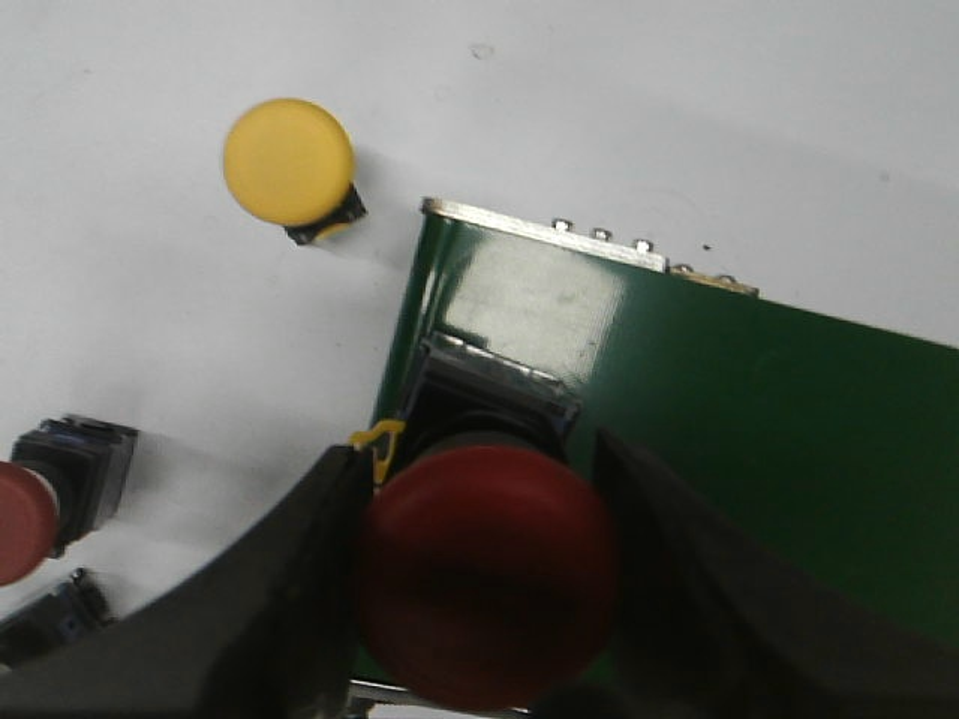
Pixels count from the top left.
To fit around the yellow button located at (x=288, y=153), the fingers should spread 1.5 inches.
